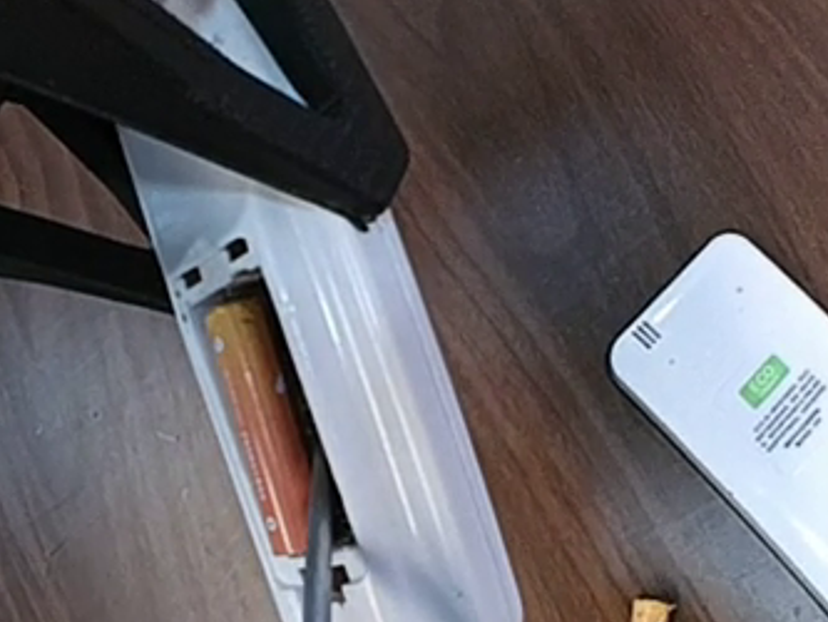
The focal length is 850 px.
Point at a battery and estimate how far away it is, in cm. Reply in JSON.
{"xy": [242, 329], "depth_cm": 13.7}
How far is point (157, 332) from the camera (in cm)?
29.5
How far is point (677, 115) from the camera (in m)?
0.23
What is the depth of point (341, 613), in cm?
13.4
